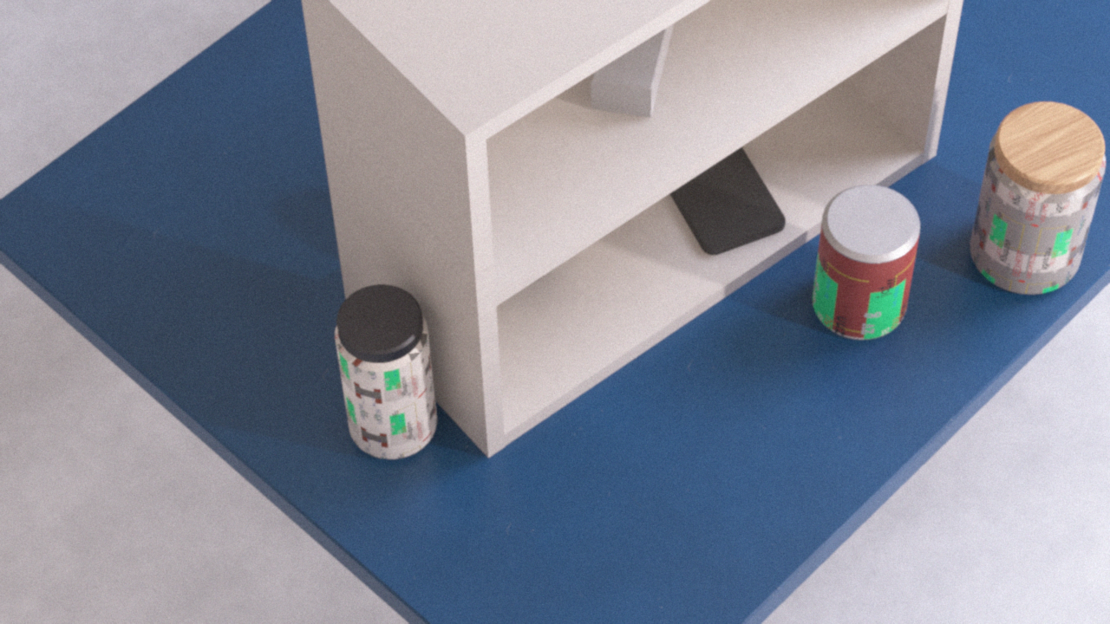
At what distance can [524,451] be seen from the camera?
1.881m

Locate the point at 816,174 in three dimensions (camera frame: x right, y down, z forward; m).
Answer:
(0.213, -0.112, 2.010)

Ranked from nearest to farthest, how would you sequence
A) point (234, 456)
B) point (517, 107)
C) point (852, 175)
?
point (517, 107)
point (234, 456)
point (852, 175)

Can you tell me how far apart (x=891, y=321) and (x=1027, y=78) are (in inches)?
11.69

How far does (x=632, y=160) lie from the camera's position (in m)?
1.785

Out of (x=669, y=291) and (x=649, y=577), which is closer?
(x=649, y=577)

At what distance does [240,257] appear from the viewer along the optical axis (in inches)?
78.38

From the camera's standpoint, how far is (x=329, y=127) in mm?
1766

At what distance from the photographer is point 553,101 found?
1818mm

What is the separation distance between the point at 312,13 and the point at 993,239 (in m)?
0.582

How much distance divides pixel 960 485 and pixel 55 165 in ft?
3.429

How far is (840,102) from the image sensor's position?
2.054 m

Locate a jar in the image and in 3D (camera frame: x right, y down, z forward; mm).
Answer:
(1037, 198), at (363, -86, 1855)

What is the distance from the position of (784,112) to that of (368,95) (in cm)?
33.2

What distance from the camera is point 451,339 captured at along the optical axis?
179.9 centimetres

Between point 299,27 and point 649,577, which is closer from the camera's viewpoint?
point 649,577

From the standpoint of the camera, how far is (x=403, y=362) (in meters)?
1.777

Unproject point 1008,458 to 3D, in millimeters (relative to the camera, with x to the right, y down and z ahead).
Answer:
(480, 154, 2610)
